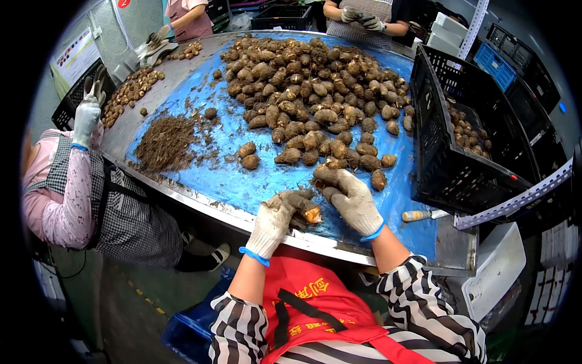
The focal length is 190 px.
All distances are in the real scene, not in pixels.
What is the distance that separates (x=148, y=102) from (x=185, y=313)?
3.369 ft

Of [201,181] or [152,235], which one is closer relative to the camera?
[201,181]

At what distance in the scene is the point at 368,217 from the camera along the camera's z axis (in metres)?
0.306

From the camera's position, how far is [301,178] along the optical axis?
1.503ft

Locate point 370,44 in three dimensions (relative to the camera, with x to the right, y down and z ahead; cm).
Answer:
(36.9, -77.7, 76.5)

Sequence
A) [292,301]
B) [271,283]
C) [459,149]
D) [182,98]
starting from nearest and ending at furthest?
[459,149]
[292,301]
[271,283]
[182,98]

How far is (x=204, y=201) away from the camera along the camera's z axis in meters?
0.425

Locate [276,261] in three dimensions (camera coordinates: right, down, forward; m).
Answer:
(-0.082, 0.229, 0.516)

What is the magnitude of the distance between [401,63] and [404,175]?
0.770 meters

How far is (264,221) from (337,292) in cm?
29.1

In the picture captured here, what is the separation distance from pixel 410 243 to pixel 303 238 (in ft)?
0.873

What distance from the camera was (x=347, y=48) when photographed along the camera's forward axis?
0.753 metres

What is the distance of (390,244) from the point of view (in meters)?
0.310

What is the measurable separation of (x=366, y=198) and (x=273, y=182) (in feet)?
0.764

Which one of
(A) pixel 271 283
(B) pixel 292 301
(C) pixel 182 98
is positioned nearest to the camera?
(B) pixel 292 301

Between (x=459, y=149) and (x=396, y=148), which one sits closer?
(x=459, y=149)

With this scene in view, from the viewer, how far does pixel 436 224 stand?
1.351 ft

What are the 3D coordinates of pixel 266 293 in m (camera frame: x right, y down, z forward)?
(-0.111, 0.326, 0.479)

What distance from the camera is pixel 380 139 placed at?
1.705ft

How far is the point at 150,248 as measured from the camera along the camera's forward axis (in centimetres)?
48.5

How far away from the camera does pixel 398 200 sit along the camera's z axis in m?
0.429

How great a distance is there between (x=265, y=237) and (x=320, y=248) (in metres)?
0.123
